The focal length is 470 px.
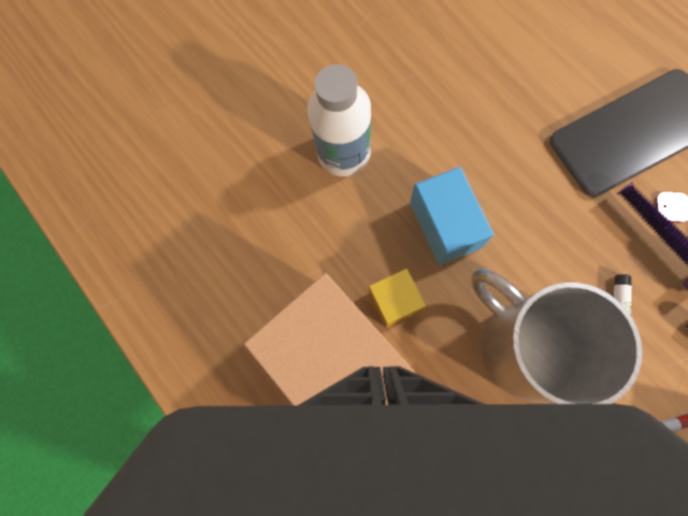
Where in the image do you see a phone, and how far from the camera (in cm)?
(626, 134), 41.5 cm

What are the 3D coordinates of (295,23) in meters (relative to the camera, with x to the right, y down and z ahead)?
(-0.049, -0.235, 0.470)

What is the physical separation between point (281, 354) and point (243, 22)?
0.35 meters

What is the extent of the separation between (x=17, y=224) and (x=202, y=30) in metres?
1.29

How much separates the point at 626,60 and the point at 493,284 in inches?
11.20

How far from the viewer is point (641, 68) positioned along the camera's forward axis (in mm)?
438

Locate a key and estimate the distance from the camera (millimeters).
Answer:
[673,205], 402 millimeters

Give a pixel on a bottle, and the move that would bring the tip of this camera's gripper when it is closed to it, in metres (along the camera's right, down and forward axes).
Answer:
[340, 120], offset (-0.015, -0.137, 0.197)

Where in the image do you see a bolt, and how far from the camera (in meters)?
[657,223], 0.379 meters

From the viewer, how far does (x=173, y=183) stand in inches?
17.16

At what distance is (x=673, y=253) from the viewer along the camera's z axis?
396mm

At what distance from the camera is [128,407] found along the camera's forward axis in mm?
1287

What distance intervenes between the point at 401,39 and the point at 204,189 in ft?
0.79

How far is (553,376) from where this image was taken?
37.4 centimetres

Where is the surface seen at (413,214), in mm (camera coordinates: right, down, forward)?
(62, -39, 416)

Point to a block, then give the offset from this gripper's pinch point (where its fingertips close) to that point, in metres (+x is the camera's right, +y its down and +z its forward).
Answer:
[397, 298], offset (0.030, -0.005, 0.217)

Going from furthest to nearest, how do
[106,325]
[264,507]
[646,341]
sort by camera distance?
[106,325], [646,341], [264,507]

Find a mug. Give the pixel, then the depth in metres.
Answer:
[558, 342], 0.380 metres

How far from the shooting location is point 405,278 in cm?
37.0

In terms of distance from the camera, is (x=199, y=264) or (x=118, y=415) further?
(x=118, y=415)

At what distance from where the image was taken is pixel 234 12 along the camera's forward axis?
1.565 feet

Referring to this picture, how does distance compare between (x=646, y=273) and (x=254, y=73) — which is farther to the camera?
(x=254, y=73)

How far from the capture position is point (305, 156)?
17.13 inches
